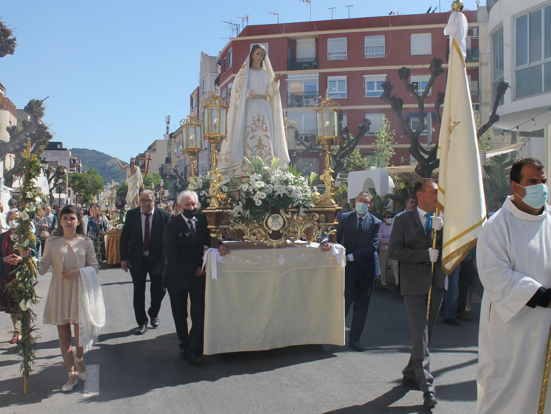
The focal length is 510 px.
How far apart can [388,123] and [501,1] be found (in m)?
21.3

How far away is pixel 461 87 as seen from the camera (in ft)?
15.4

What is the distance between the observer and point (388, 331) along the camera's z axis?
282 inches

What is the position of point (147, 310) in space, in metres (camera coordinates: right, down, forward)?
(-2.13, 1.72, 8.41)

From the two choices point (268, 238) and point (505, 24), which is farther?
point (505, 24)

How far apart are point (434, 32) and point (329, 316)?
116 feet

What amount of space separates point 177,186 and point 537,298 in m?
47.3

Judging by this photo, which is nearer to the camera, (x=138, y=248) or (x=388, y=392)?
(x=388, y=392)

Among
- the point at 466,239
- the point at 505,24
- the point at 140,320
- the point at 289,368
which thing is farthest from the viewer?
the point at 505,24

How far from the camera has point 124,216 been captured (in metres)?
17.0

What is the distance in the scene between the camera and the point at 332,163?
103 ft

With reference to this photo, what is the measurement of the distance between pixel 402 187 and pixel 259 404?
9.13 metres

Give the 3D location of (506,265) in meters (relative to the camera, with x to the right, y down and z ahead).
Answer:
(1.52, 0.39, 3.34)

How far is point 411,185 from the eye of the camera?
1275 centimetres

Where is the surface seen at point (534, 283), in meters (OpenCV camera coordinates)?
(1.63, 0.48, 3.19)

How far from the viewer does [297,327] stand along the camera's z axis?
237 inches

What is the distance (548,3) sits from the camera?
40.9 ft

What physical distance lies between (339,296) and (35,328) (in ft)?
15.3

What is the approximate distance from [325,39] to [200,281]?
3608 cm

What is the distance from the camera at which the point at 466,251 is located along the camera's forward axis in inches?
173

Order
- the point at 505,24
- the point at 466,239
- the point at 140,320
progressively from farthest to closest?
1. the point at 505,24
2. the point at 140,320
3. the point at 466,239

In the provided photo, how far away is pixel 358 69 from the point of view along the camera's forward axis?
1517 inches

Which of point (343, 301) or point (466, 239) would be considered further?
point (343, 301)
